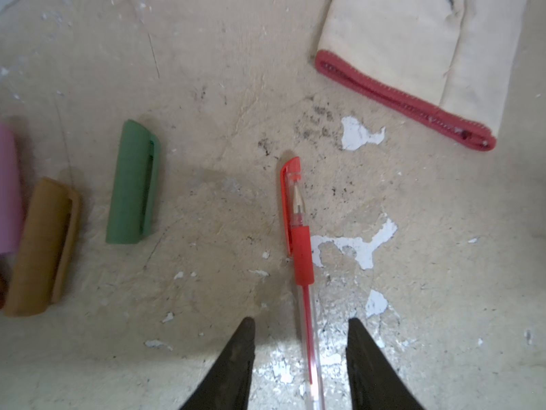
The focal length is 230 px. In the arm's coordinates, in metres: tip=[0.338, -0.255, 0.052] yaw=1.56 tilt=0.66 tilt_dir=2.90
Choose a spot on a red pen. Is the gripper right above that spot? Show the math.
Red pen: at (302, 262)
Going straight down, the gripper lands at: (288, 312)
Gap right in the image ~ 0.006 m
Gap up in the image ~ 0.026 m
Image right, in the arm's axes = (cos(yaw), sin(yaw)) = (cos(1.56), sin(1.56)) = (0.011, 1.000)
Image up, in the arm's axes = (-sin(yaw), cos(yaw)) = (-1.000, 0.011)
Move = gap right * image right + gap up * image up = 0.006 * (0.011, 1.000) + 0.026 * (-1.000, 0.011) = (-0.026, 0.006) m
Goal = tip + move = (0.338, -0.255) + (-0.026, 0.006) = (0.312, -0.249) m
Length of the move = sqrt((-0.026)**2 + 0.006**2) = 0.027 m
Lined up (within 0.02 m)? 0.027 >= 0.02, so no
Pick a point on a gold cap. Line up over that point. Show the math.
Gold cap: at (42, 248)
Going straight down, the gripper lands at: (288, 312)
Gap right in the image ~ -0.112 m
Gap up in the image ~ 0.033 m
Image right, in the arm's axes = (cos(yaw), sin(yaw)) = (cos(1.56), sin(1.56)) = (0.011, 1.000)
Image up, in the arm's axes = (-sin(yaw), cos(yaw)) = (-1.000, 0.011)
Move = gap right * image right + gap up * image up = -0.112 * (0.011, 1.000) + 0.033 * (-1.000, 0.011) = (-0.034, -0.112) m
Goal = tip + move = (0.338, -0.255) + (-0.034, -0.112) = (0.304, -0.367) m
Length of the move = sqrt((-0.034)**2 + (-0.112)**2) = 0.117 m
Lined up already (within 0.02 m)? 0.117 >= 0.02, so no
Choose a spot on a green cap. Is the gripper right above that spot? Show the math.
Green cap: at (132, 185)
Going straight down, the gripper lands at: (288, 312)
Gap right in the image ~ -0.079 m
Gap up in the image ~ 0.061 m
Image right, in the arm's axes = (cos(yaw), sin(yaw)) = (cos(1.56), sin(1.56)) = (0.011, 1.000)
Image up, in the arm's axes = (-sin(yaw), cos(yaw)) = (-1.000, 0.011)
Move = gap right * image right + gap up * image up = -0.079 * (0.011, 1.000) + 0.061 * (-1.000, 0.011) = (-0.062, -0.078) m
Goal = tip + move = (0.338, -0.255) + (-0.062, -0.078) = (0.276, -0.333) m
Length of the move = sqrt((-0.062)**2 + (-0.078)**2) = 0.100 m
Lined up (within 0.02 m)? 0.100 >= 0.02, so no
